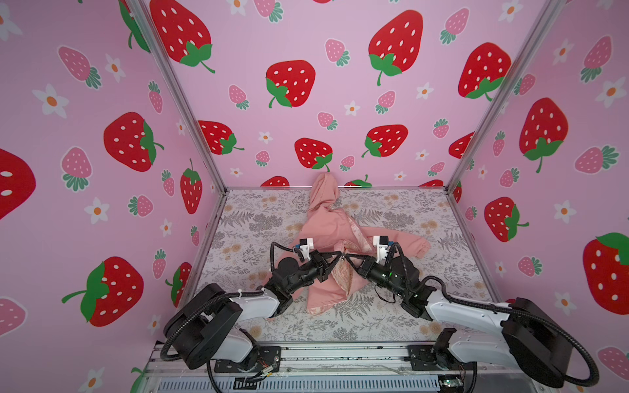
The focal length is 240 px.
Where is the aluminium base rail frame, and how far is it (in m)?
(337, 368), 0.745 m
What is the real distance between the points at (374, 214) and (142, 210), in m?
0.896
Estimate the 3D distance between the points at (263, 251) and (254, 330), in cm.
30.9
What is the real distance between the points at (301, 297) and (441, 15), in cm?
103.0
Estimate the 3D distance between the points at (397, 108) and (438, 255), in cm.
62.2
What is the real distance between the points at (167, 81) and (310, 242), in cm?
74.5
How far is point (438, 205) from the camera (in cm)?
117.7
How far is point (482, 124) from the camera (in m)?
0.986
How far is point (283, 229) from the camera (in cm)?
108.6
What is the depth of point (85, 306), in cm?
55.1
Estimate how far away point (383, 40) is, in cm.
77.8
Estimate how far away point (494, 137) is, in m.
0.961
